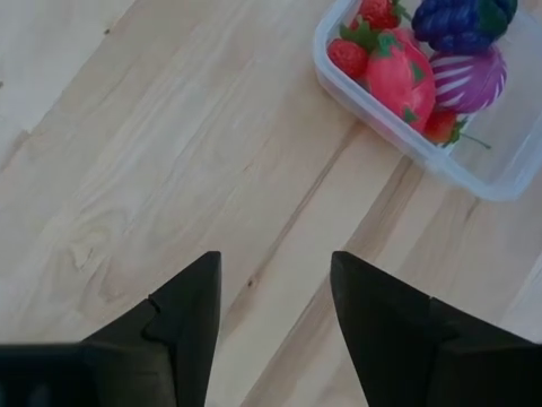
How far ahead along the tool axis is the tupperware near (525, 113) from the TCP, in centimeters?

20.5 cm.

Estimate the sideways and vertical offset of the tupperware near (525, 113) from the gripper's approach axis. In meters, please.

0.215 m to the right / 0.027 m up.

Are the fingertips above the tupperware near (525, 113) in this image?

No.

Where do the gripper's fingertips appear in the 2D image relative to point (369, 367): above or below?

Above.

